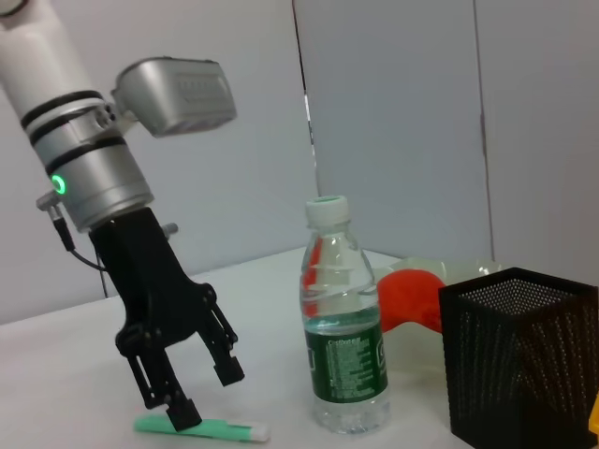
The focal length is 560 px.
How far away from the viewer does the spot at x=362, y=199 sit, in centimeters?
Approx. 95.7 centimeters.
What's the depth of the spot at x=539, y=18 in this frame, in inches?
Approx. 23.4 inches.
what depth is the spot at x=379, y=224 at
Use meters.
Approx. 0.931 meters.
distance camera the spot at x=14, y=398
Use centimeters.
Approx. 58.5 centimeters.
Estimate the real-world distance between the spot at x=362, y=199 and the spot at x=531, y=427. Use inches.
Approx. 24.6 inches.
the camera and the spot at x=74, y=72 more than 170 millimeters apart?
Yes.
